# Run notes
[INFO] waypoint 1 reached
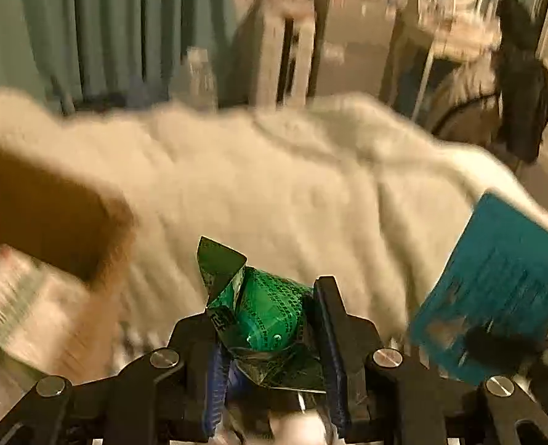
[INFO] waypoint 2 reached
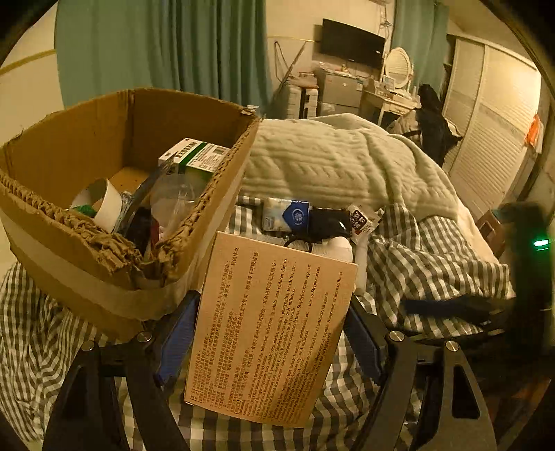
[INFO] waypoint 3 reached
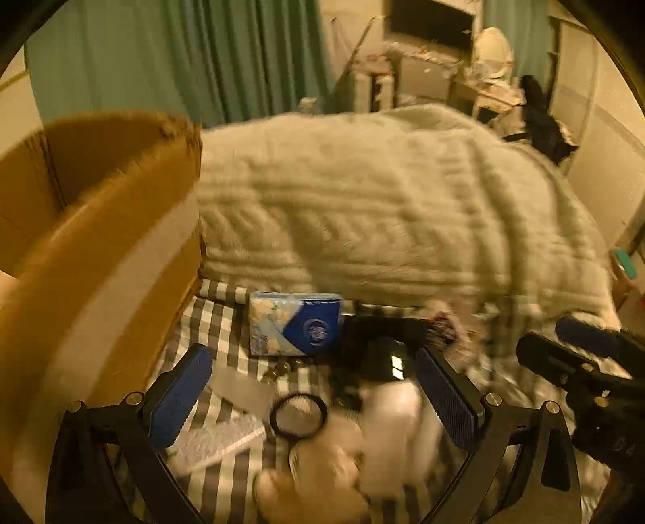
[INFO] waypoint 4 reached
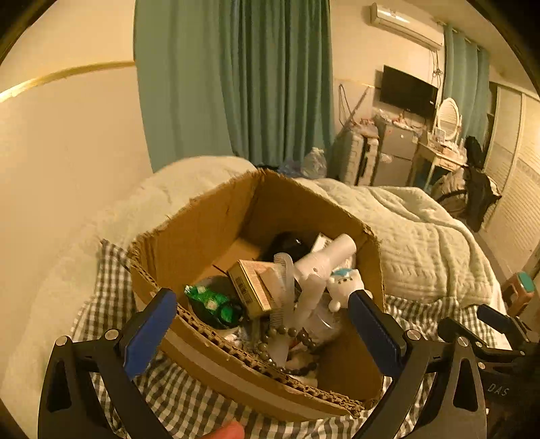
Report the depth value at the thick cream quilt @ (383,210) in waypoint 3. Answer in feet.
About 0.6 ft
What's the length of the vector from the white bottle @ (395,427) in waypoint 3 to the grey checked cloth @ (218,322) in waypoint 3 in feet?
About 0.5 ft
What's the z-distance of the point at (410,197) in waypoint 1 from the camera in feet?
About 1.3 ft
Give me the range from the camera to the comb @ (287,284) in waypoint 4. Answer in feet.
About 0.8 ft
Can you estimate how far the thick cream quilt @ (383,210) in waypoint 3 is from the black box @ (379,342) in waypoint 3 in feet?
About 0.3 ft
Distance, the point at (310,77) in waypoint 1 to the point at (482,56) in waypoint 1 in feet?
About 2.8 ft
